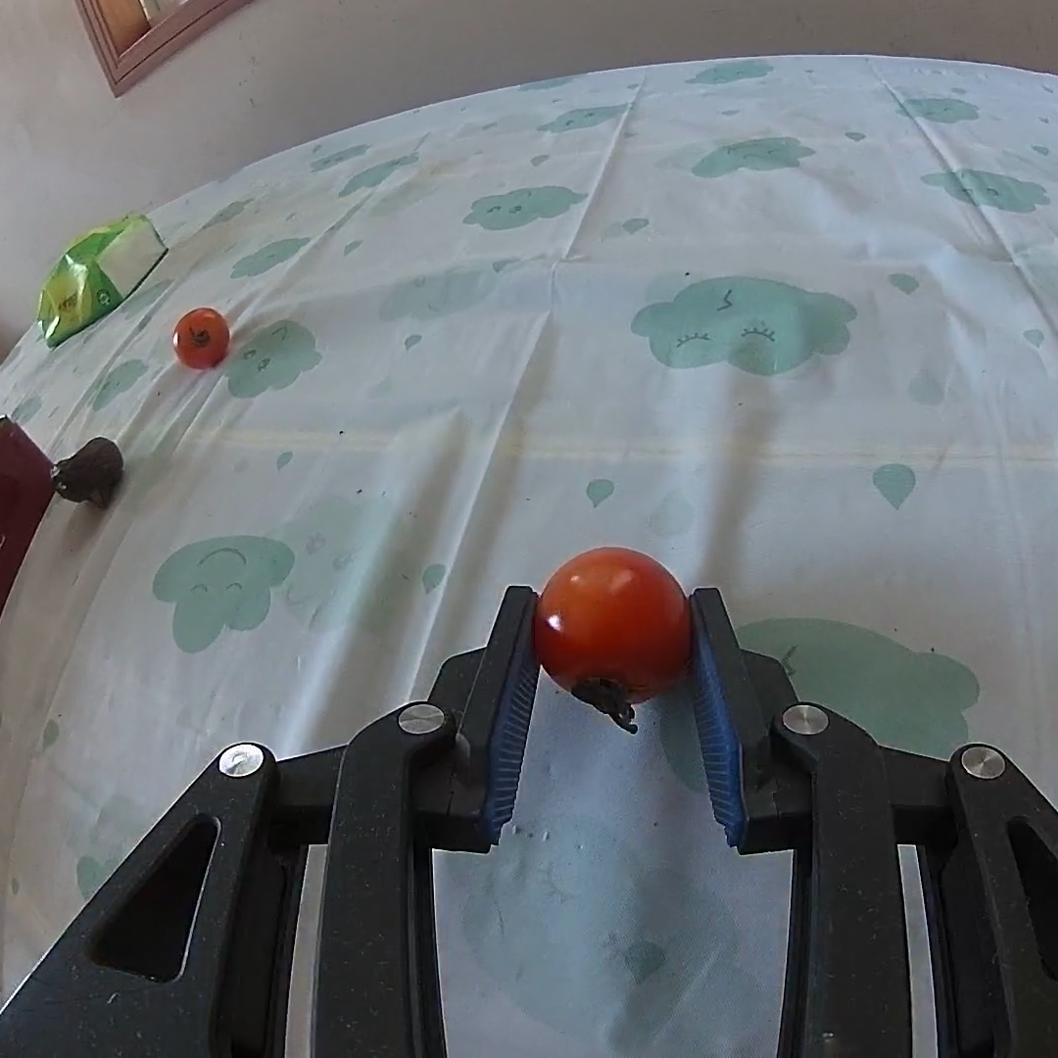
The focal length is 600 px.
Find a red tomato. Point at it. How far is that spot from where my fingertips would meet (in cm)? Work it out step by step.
Where the fingertips would meet: at (613, 614), depth ~ 12.9 cm
Red tomato: at (612, 625), depth ~ 10.5 cm
Forward = object depth - fingertip depth = 10.5 - 12.9 = -2.4 cm
Right of the fingertips ~ 0.0 cm
Down from the fingertips ~ -0.5 cm
Total distance = sqrt(forward**2 + right**2 + down**2) = sqrt((-2.4)**2 + 0.0**2 + (-0.5)**2) = 2.5 cm
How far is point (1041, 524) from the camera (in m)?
0.123
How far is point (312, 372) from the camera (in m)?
0.231
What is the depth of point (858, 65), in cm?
37.5
